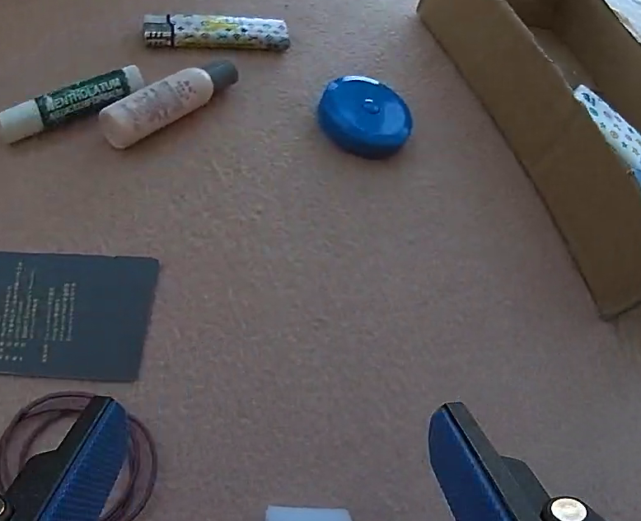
- nearer of the spot at 1,462 and the cardboard box @ 532,117: the spot at 1,462
- nearer of the small pink bottle @ 164,104 and the dark card @ 35,314: the dark card
- nearer of the pink mat @ 276,283 and the round blue case @ 365,117: the pink mat
- nearer of the patterned lighter @ 215,32 and the spot at 142,118: the spot at 142,118
